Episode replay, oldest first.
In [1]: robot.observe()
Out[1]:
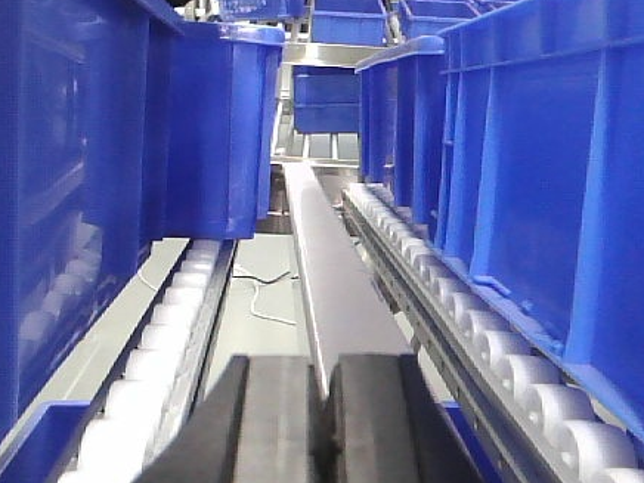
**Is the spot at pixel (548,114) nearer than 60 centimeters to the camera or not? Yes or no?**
Yes.

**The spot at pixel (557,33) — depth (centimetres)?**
32.4

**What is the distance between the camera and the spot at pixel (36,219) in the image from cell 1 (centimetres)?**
24.6

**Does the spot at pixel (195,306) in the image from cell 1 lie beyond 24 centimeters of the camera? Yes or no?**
Yes.

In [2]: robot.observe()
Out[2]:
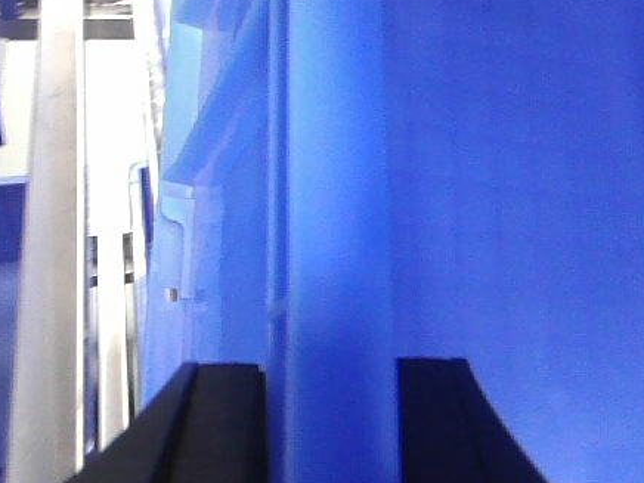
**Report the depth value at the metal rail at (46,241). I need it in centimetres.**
48.0

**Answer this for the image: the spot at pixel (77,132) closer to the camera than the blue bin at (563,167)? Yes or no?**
No.

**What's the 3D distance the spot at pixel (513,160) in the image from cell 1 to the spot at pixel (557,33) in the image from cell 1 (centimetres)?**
7.5

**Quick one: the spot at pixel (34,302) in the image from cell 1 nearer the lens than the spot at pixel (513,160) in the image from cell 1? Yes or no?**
Yes.

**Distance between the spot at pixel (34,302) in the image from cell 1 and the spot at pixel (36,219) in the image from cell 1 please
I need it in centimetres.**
3.2

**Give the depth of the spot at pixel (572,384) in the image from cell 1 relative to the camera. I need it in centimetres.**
33.9

